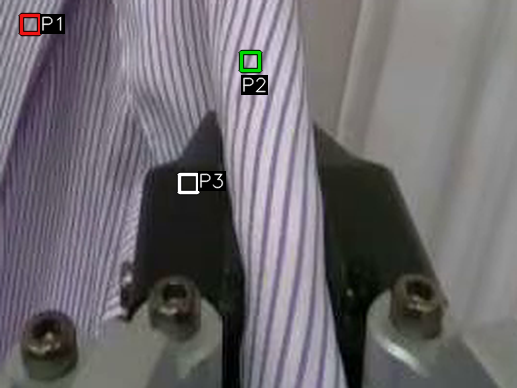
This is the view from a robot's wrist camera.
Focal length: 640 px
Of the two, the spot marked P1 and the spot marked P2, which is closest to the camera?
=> The spot marked P2, by the look of it.
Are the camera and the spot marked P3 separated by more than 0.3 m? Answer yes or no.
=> No
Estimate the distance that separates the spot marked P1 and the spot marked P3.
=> They're about 0.076 m apart.
